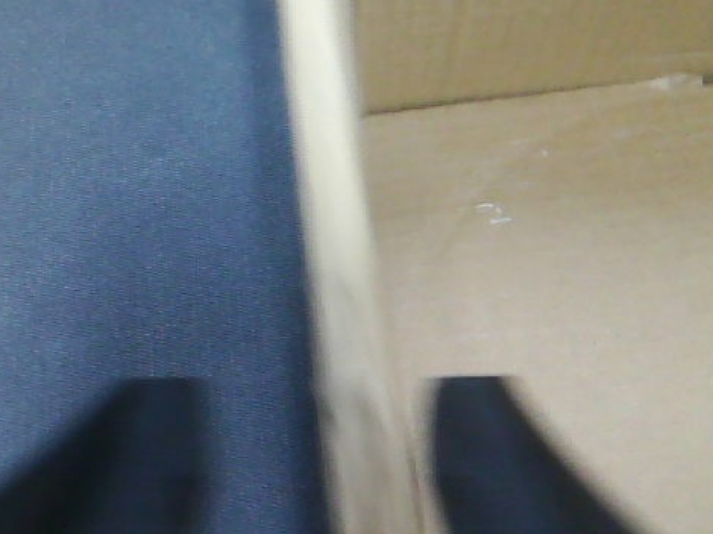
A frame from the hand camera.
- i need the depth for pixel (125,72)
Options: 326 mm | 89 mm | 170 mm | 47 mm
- 326 mm
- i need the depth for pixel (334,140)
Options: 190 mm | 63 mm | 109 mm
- 109 mm
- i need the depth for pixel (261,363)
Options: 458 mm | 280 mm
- 280 mm
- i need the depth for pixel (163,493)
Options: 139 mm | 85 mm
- 85 mm
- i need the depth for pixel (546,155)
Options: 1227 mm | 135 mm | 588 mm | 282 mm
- 282 mm
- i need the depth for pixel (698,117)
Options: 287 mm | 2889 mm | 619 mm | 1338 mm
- 287 mm
